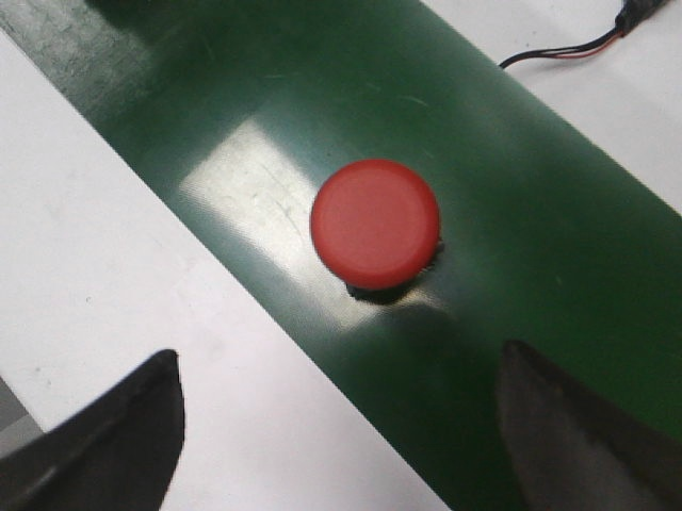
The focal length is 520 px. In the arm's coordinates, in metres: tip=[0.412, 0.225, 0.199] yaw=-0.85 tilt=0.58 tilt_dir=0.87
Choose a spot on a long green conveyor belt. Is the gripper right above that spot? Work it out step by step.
Long green conveyor belt: at (232, 103)
Where the gripper would land: (374, 374)
Error right in the picture: about -0.061 m
Error up in the picture: about 0.123 m
Picture right, in the arm's axes = (cos(yaw), sin(yaw)) = (cos(-0.85), sin(-0.85)) = (0.660, -0.751)
Picture up, in the arm's axes = (-sin(yaw), cos(yaw)) = (0.751, 0.660)
Move = error right * picture right + error up * picture up = -0.061 * (0.660, -0.751) + 0.123 * (0.751, 0.660) = (0.052, 0.127) m
New position = tip + move = (0.412, 0.225) + (0.052, 0.127) = (0.464, 0.352) m
Length of the move = sqrt(0.052^2 + 0.127^2) = 0.137 m
Lined up (within 0.02 m)? 0.137 >= 0.02, so no
